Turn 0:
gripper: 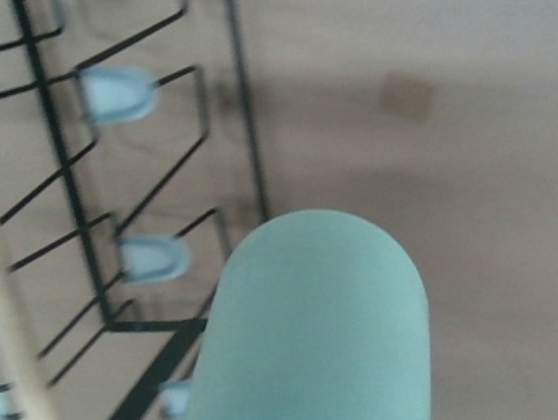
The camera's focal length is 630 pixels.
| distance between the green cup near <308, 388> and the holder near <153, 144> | 30.5 centimetres |
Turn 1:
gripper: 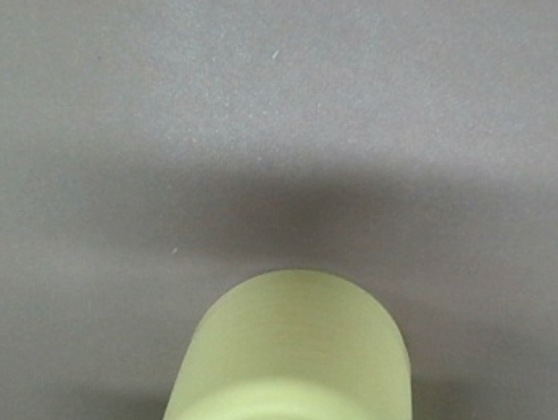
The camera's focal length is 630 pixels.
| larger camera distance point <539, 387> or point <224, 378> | point <539, 387> |
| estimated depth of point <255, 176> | 20.4 centimetres |
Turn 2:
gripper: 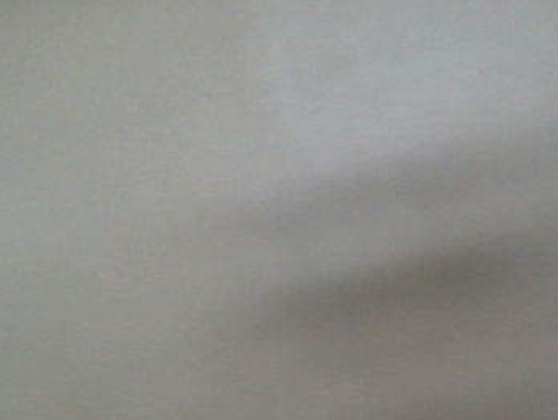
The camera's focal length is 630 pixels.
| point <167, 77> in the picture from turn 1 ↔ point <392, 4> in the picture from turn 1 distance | 7.4 centimetres |
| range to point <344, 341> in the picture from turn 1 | 15.1 centimetres |
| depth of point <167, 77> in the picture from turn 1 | 20.4 centimetres |
